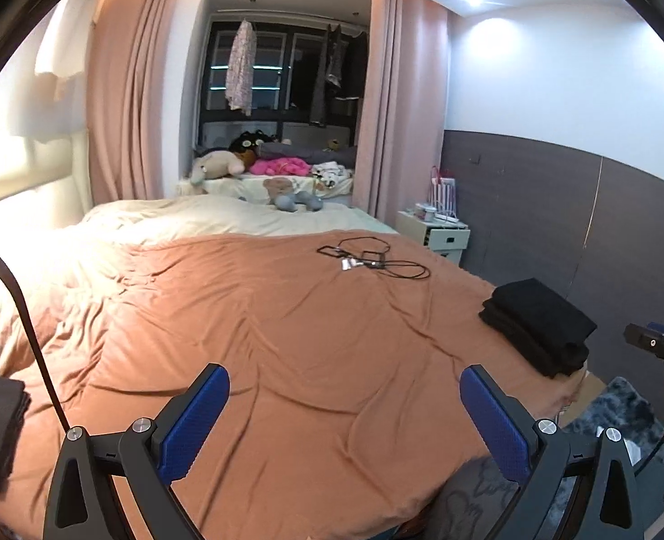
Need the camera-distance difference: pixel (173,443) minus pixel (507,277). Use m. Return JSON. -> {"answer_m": -1.54}
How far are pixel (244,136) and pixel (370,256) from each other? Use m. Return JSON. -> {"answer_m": 1.80}
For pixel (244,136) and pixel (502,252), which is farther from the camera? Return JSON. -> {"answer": "pixel (244,136)"}
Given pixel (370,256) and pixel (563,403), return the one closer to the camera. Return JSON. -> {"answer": "pixel (563,403)"}
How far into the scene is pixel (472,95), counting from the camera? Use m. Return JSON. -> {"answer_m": 1.60}
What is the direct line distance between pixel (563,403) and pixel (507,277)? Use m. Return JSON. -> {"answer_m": 1.33}
